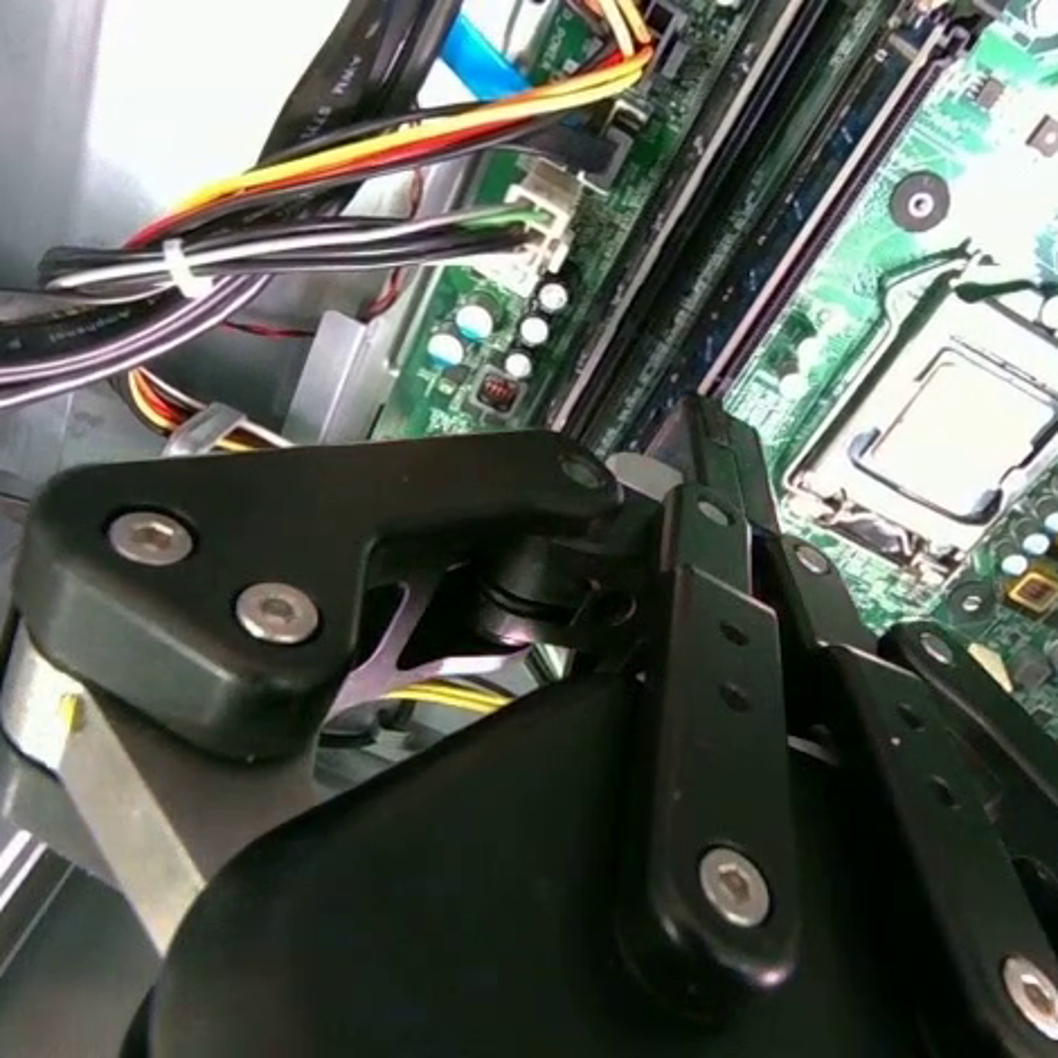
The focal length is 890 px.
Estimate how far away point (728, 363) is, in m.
0.20
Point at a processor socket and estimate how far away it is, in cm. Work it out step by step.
Pixel: (973, 399)
Edge pixels: (856, 542), (1037, 323)
Span in the image = √((1037 - 856)² + (542 - 323)²) = 284 px
Physical span ≈ 6.6 cm
Distance from the camera = focal length × physical span / span in the image = 890 × 6.6 / 284 = 20.7 cm
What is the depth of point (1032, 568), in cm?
22.3
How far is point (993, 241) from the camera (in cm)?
18.4
